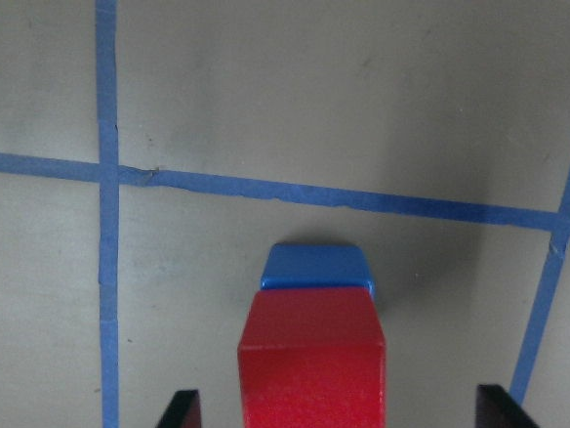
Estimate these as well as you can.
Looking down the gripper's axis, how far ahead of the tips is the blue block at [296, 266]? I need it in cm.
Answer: About 5.3cm
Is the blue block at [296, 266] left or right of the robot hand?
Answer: Left
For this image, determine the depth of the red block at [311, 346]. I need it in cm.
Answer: About 15.3cm
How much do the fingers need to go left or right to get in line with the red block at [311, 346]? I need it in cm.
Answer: Left by 0.8cm
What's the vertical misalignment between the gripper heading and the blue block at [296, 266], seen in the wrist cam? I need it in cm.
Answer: Up by 3.7cm
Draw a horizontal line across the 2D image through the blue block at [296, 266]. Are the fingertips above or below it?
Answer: Below
